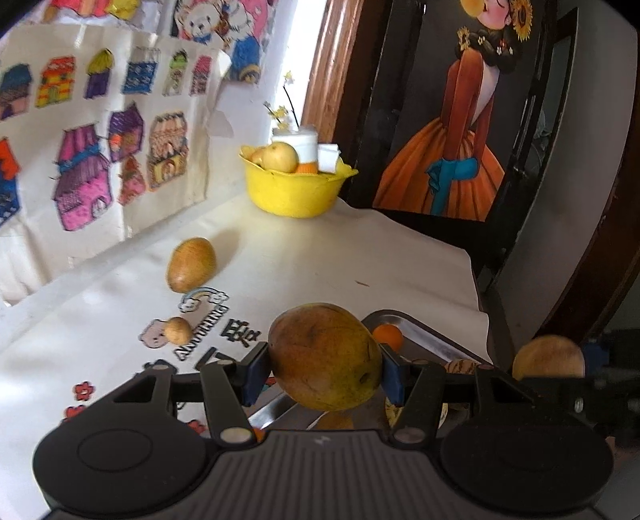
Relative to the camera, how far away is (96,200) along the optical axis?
0.256 metres

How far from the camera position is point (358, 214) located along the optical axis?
2.007 feet

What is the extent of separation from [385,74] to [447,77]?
0.753 feet

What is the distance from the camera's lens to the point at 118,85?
212 millimetres

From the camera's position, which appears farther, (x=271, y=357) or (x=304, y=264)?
(x=304, y=264)

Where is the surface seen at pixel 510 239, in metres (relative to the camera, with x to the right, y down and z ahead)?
(1.035, -0.211, 1.391)

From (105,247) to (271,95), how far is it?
16.99 inches

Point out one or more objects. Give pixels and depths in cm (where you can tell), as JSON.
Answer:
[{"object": "metal tray", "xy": [424, 339], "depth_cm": 32.6}, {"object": "brown oval fruit", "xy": [190, 270], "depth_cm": 29.8}, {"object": "striped fruit", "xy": [460, 367]}, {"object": "large brownish-green mango", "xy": [325, 357], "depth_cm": 11.7}, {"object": "yellow bowl", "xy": [298, 191], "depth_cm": 46.6}]

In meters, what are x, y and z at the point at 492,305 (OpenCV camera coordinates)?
(0.961, 0.157, 1.479)

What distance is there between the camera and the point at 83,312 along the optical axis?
0.806ft

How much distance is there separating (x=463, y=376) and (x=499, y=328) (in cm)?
151.6

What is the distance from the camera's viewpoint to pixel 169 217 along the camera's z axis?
15.88 inches

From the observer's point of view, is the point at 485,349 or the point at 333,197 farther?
the point at 333,197

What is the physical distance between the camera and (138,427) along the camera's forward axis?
0.181 feet

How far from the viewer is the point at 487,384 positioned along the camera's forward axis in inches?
3.05

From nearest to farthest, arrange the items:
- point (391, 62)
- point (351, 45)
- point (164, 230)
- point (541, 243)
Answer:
point (164, 230)
point (351, 45)
point (391, 62)
point (541, 243)

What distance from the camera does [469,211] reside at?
107.6 cm

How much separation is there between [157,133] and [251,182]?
0.654 feet
